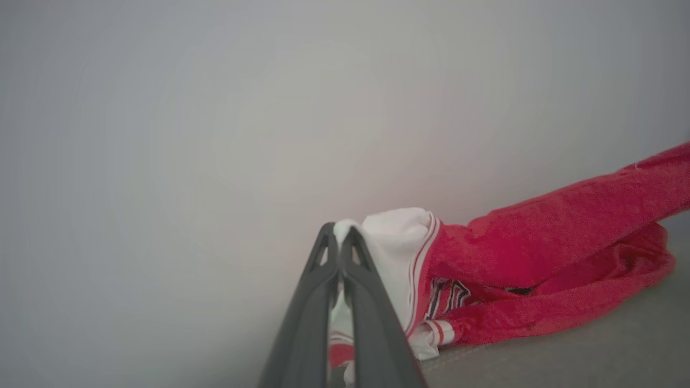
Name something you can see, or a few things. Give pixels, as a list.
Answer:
- garment (539, 259)

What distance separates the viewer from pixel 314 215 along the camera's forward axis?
26.4 cm

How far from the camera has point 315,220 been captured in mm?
264
